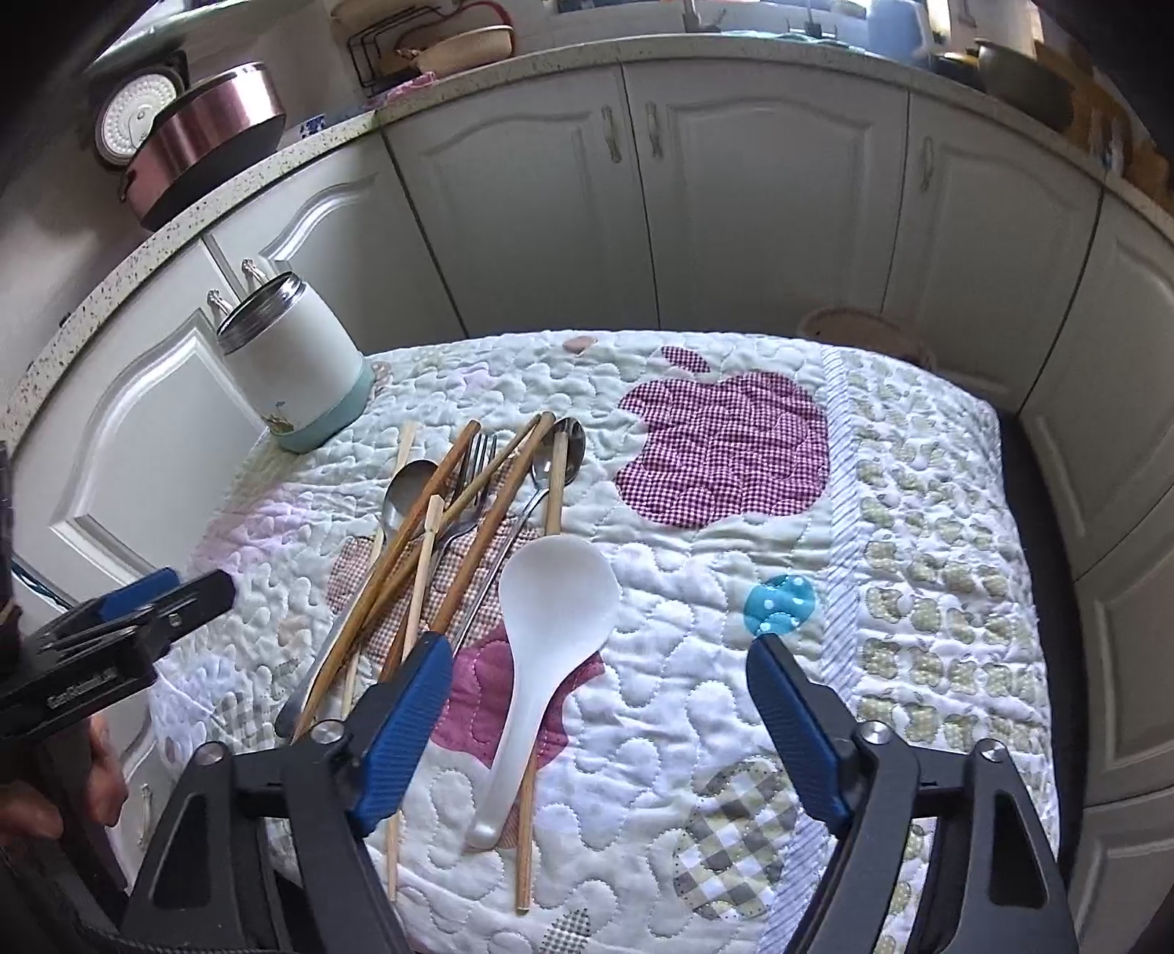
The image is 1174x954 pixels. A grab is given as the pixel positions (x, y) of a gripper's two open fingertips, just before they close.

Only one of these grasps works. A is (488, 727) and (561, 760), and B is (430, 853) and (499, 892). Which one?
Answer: A

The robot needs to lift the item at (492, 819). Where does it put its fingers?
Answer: [[496, 703], [580, 718]]

